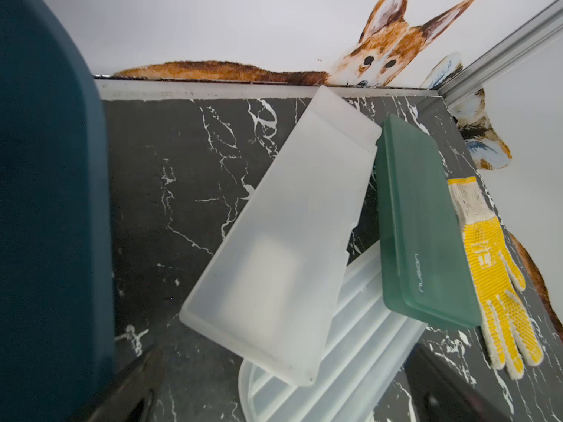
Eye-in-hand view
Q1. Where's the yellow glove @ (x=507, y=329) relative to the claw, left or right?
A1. right

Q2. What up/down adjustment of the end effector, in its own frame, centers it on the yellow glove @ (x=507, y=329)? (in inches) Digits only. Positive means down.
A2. 6.3

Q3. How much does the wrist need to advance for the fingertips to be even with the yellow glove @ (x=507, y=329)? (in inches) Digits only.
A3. 5.8

